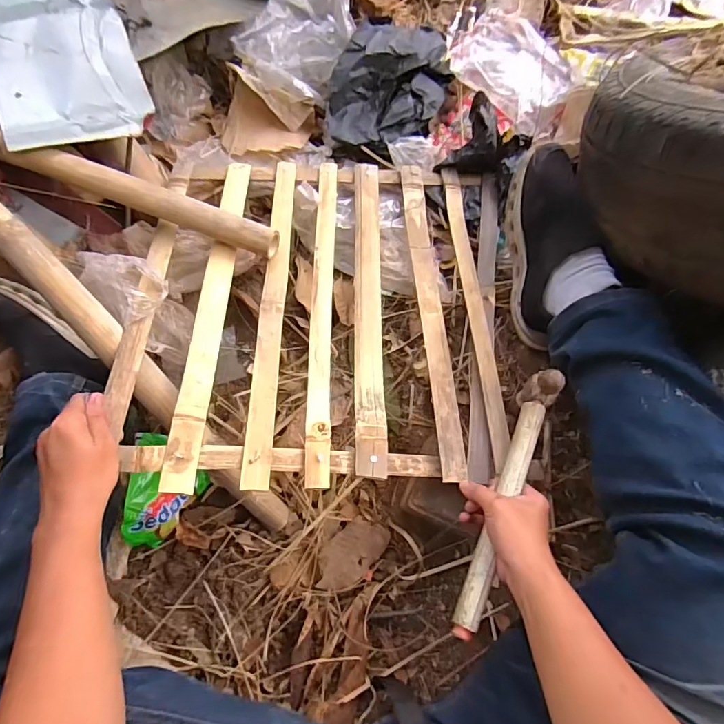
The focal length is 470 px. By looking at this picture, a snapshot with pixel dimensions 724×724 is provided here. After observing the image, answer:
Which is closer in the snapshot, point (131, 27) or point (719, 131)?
point (719, 131)

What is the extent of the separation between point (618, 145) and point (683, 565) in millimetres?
442

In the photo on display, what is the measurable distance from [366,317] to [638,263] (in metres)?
0.327

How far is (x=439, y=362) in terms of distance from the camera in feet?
1.967

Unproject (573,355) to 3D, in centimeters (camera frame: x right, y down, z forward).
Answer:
(24.9, -0.6, 56.7)

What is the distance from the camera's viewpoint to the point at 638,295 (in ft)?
1.852

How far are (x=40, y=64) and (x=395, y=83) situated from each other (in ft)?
1.777

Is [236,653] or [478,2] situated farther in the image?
[478,2]

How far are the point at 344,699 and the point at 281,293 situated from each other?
508 millimetres

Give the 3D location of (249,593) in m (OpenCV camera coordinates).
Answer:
(-0.149, 0.307, 0.597)

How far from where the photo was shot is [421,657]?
558 millimetres

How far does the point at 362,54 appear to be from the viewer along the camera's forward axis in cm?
79.5

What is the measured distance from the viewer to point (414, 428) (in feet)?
2.119

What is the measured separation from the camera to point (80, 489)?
407mm

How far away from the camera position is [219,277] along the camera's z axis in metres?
0.625

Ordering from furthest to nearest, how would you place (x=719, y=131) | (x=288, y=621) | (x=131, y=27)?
(x=131, y=27), (x=288, y=621), (x=719, y=131)

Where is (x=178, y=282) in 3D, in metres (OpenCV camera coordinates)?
(-0.262, -0.112, 0.665)

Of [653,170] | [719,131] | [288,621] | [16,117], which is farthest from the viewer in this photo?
[16,117]

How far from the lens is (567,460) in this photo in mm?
646

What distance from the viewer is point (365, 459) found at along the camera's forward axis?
523 mm

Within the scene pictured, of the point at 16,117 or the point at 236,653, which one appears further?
the point at 16,117

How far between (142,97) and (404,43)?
1.383 ft

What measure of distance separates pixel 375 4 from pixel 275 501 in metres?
0.885
